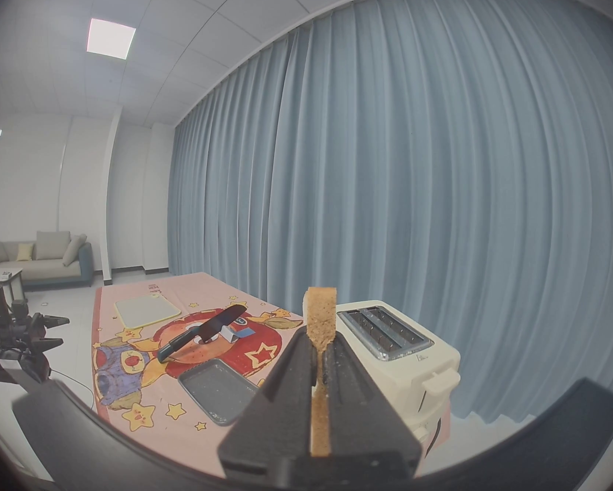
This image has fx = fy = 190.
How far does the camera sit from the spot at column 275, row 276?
Estimated at 1.376 m.
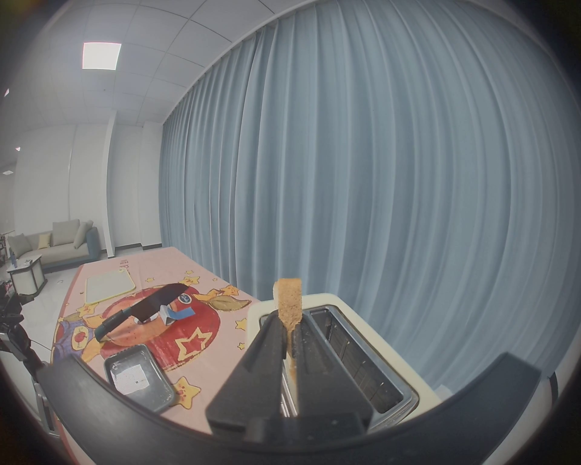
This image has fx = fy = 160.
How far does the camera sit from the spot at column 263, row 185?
Estimated at 1.020 m.
